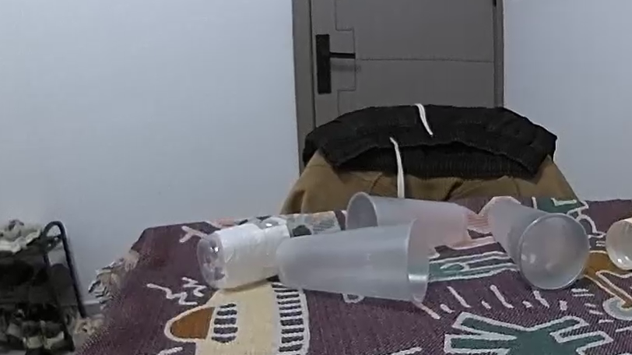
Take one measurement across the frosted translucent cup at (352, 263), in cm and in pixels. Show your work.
Physical size ≈ 6.8 cm
Edges: (349, 294), (356, 229)
Size in pixels = sqrt((356 - 349)^2 + (294 - 229)^2) = 65 px
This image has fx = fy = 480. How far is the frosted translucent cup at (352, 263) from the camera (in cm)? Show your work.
Distance from the camera = focal length * physical size / size in pixels = 480 * 6.8 / 65 = 50.2 cm
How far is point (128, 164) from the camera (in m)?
1.772
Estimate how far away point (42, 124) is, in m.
1.630
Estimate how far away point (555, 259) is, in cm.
49.4
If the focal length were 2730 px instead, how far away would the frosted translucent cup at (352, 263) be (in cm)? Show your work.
Distance from the camera = focal length * physical size / size in pixels = 2730 * 6.8 / 65 = 285.6 cm
